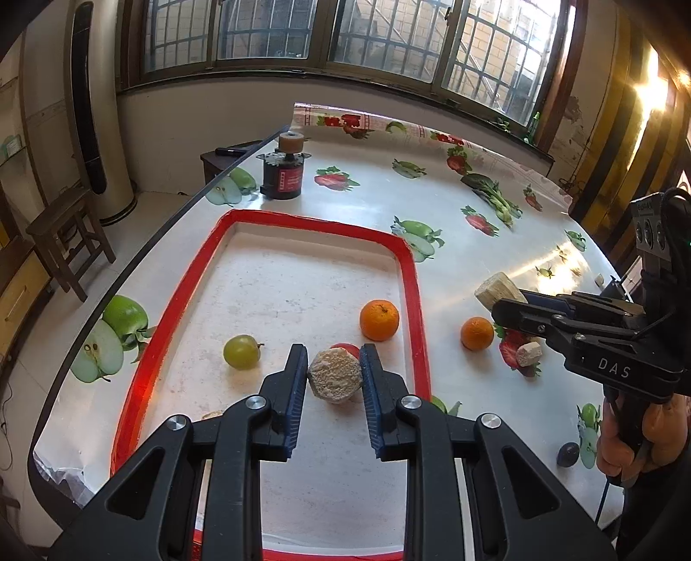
Compared with the spot at pixel (368,449), the spot at pixel (293,168) is farther from the lens by 0.170 metres.
Between the spot at pixel (449,119) and the spot at pixel (228,439), the one that comes first in depth is the spot at pixel (228,439).
The spot at pixel (449,119) and the spot at pixel (236,386) are 1.436 metres apart.
The real-world distance between the spot at pixel (368,449) and the spot at pixel (293,168) is approximately 0.333 metres.
Out of the spot at pixel (236,386) and the spot at pixel (318,364), the one further from the camera is the spot at pixel (236,386).
Measured from the camera, the spot at pixel (280,506) is 0.127 metres away.
From the spot at pixel (228,439) to the spot at pixel (280,506) it is 0.128 metres.
